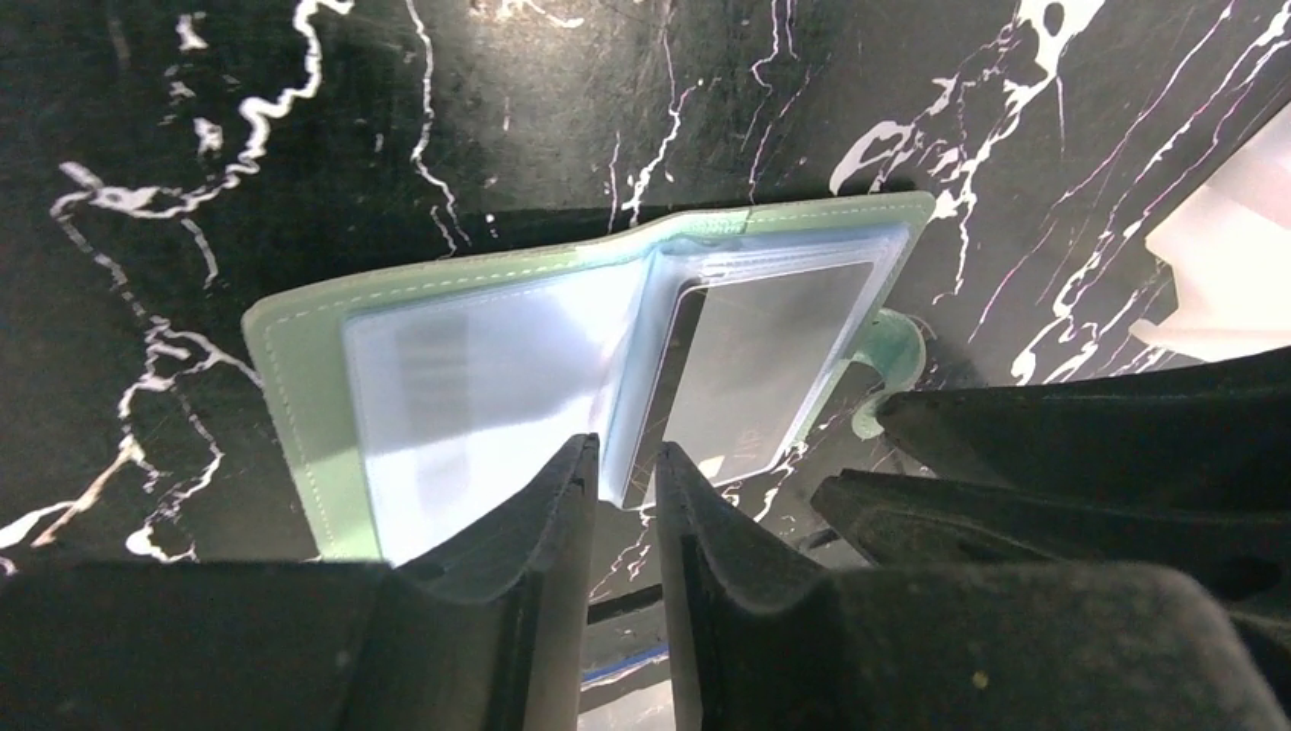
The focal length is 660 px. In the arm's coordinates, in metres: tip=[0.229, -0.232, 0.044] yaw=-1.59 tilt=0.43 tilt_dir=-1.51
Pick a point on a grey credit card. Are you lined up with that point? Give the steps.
Grey credit card: pixel (760, 328)
Where the gripper would land: (584, 378)
Error right in the picture ~ 0.045 m
Error up in the picture ~ 0.006 m
Picture right, in the arm's axes = (cos(yaw), sin(yaw)) = (cos(-1.59), sin(-1.59)) = (-0.019, -1.000)
Picture up, in the arm's axes = (-sin(yaw), cos(yaw)) = (1.000, -0.019)
Move = error right * picture right + error up * picture up = 0.045 * (-0.019, -1.000) + 0.006 * (1.000, -0.019) = (0.005, -0.045) m
Target = tip + move = (0.229, -0.232) + (0.005, -0.045) = (0.234, -0.277) m
Distance to move = sqrt(0.005**2 + (-0.045)**2) = 0.045 m
Lined up (within 0.02 m)? 0.045 >= 0.02, so no
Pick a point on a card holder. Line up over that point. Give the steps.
Card holder: pixel (656, 334)
Where the gripper would land: (584, 378)
Error right in the picture ~ 0.017 m
Error up in the picture ~ 0.012 m
Picture right, in the arm's axes = (cos(yaw), sin(yaw)) = (cos(-1.59), sin(-1.59)) = (-0.019, -1.000)
Picture up, in the arm's axes = (-sin(yaw), cos(yaw)) = (1.000, -0.019)
Move = error right * picture right + error up * picture up = 0.017 * (-0.019, -1.000) + 0.012 * (1.000, -0.019) = (0.012, -0.017) m
Target = tip + move = (0.229, -0.232) + (0.012, -0.017) = (0.241, -0.249) m
Distance to move = sqrt(0.012**2 + (-0.017)**2) = 0.021 m
Lined up already (within 0.02 m)? 0.021 >= 0.02, so no
